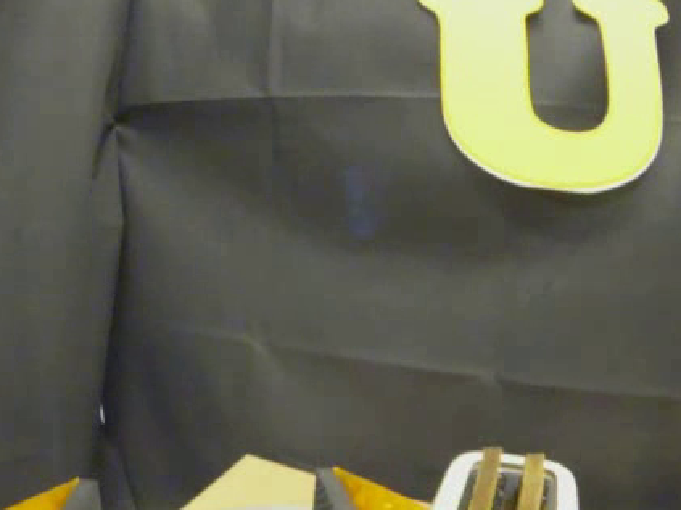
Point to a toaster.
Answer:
(509,491)

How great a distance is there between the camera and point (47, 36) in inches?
20.57

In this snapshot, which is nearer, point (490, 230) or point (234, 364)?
point (490, 230)

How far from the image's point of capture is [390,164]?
1.974ft

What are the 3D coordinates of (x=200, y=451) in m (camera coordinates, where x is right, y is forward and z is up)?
(-0.204, 0.728, -0.352)

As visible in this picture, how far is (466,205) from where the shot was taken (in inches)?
22.85

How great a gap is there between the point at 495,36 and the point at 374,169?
0.241 meters

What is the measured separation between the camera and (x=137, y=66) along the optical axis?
0.678m

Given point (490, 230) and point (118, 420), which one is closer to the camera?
point (490, 230)

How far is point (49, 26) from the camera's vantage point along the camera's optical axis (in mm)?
521

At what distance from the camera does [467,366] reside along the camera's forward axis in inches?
23.47

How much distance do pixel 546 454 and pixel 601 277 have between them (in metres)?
0.251

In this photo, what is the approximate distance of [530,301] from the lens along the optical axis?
1.862 feet

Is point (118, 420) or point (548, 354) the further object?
point (118, 420)

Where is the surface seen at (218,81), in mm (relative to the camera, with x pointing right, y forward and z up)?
(-157, 656, 273)

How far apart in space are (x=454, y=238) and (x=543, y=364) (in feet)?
0.653

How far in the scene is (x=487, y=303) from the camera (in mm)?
583

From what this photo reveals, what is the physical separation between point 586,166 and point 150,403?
2.391 feet
